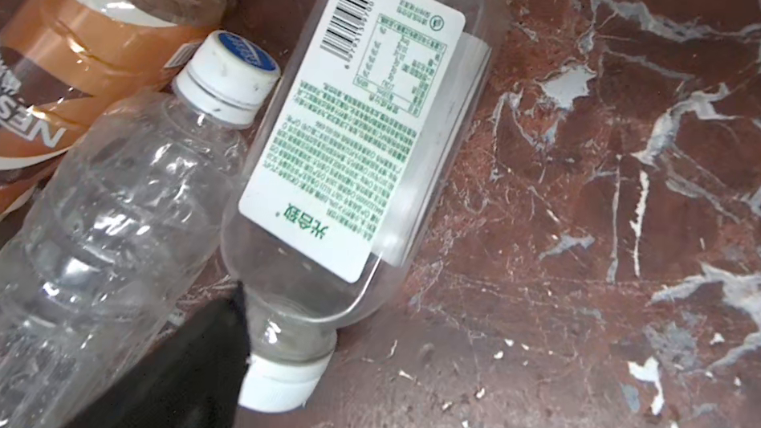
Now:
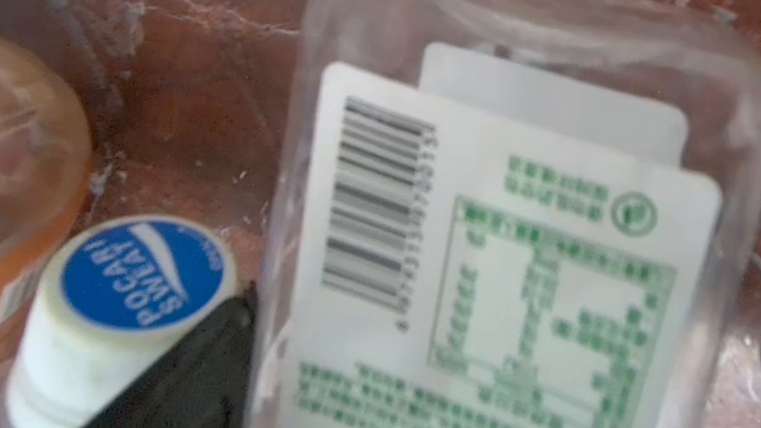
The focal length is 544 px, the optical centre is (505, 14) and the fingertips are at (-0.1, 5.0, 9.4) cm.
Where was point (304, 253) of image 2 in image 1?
[316, 34]
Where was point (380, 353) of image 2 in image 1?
[334, 78]
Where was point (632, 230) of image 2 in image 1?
[435, 29]
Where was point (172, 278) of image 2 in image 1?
[256, 57]
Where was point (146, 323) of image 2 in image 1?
[247, 62]
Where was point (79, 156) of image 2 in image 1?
[221, 9]
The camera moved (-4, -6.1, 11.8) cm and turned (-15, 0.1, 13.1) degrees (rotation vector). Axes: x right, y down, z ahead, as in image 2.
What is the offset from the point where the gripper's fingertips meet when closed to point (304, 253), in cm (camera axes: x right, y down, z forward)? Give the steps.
In image 1: (316, 34)
Lens distortion: small
With the camera's turn undone = (316, 34) rotated by (15, -0.1, -13.1) degrees = (305, -65)
Disparity in y = -65 - 253 = -318 px
Pixels from centre = -65 - 14 = -79 px
Depth = (focal length · move down - pixels from centre · move ahead) / disparity = (544 · (-6.1) - (-79) · 11.8) / (-318) = (-3318.4 - (-932.2)) / (-318) = -2386.2 / (-318) = 7.5 cm
Right of the camera ≈ -2.8 cm
Down from the camera ≈ 3.1 cm
Offset = (right, down, depth) - fingertips = (-2.8, 3.1, 7.5) - (-0.1, 5.0, 9.4) = (-2.7, -1.9, -1.9) cm
Between the fingers? no
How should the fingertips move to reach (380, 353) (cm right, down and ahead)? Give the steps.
In image 1: (334, 78)
Lens distortion: small
With the camera's turn undone = (334, 78) rotated by (15, -0.1, -13.1) degrees = (337, -27)
Disparity in y = -27 - 353 = -380 px
Pixels from centre = -27 - 14 = -41 px
Depth = (focal length · move down - pixels from centre · move ahead) / disparity = (544 · (-6.1) - (-41) · 11.8) / (-380) = (-3318.4 - (-483.8)) / (-380) = -2834.6 / (-380) = 7.5 cm
Right of the camera ≈ -1.7 cm
Down from the camera ≈ 4.4 cm
Offset = (right, down, depth) - fingertips = (-1.7, 4.4, 7.5) - (-0.1, 5.0, 9.4) = (-1.6, -0.6, -1.9) cm
Between the fingers? maybe
